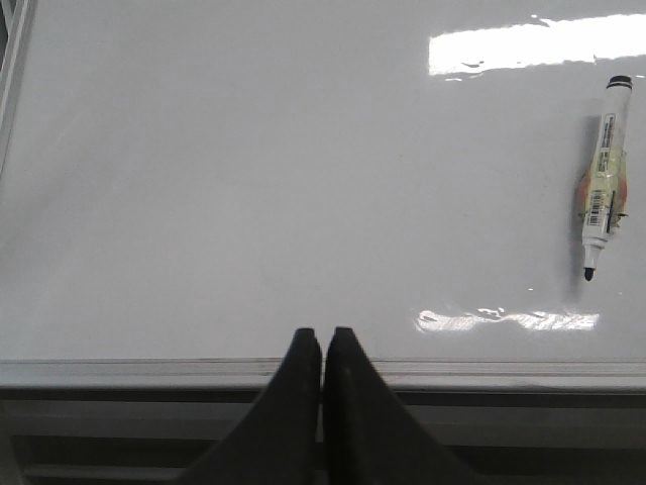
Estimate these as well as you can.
| the spot at pixel x=196, y=41 z-depth | 16.2 inches. |
| the spot at pixel x=229, y=298 z-depth | 13.7 inches. |
| the spot at pixel x=98, y=66 z-depth | 16.4 inches. |
| the spot at pixel x=28, y=46 z-depth | 17.1 inches. |
